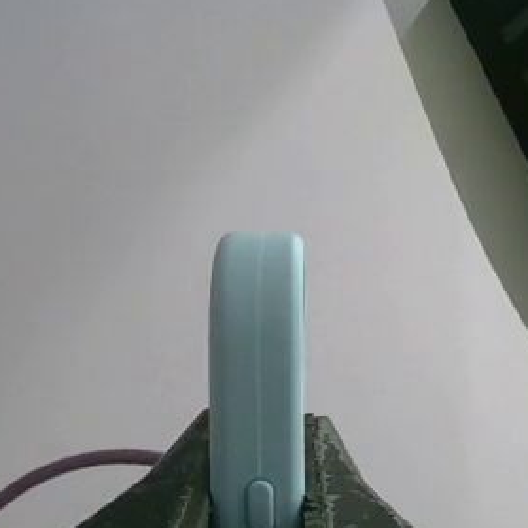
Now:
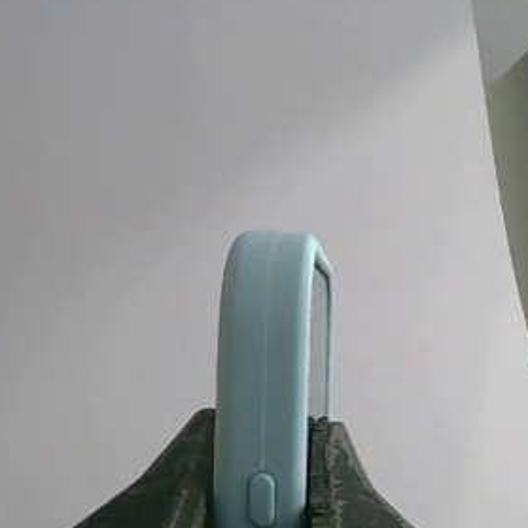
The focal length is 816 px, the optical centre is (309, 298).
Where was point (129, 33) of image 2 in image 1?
[30, 65]
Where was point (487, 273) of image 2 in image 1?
[443, 226]
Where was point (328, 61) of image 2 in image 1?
[238, 50]
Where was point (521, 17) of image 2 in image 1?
out of view
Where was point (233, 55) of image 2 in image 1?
[141, 65]
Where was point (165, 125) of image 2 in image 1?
[88, 151]
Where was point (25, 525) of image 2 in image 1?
out of view
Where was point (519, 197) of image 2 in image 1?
[453, 142]
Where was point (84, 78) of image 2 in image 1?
out of view
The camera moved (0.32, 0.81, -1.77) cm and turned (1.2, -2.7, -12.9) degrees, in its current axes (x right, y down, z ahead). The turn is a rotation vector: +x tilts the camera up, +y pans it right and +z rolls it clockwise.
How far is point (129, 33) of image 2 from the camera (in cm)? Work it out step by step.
In image 1: (30, 65)
Lens distortion: small
Corrected for the turn = (30, 65) rotated by (-1.2, 2.7, 12.9) degrees = (129, 35)
Parallax in y = 35 − 33 = 2 px, too small to triangulate
Depth by eye ≈ 86.0 cm
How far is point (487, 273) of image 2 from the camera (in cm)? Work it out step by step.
In image 1: (443, 226)
Lens distortion: small
Corrected for the turn = (443, 226) rotated by (-1.2, 2.7, 12.9) degrees = (493, 279)
Parallax in x = 493 − 487 = 6 px, too small to triangulate
Depth by eye ≈ 94.5 cm
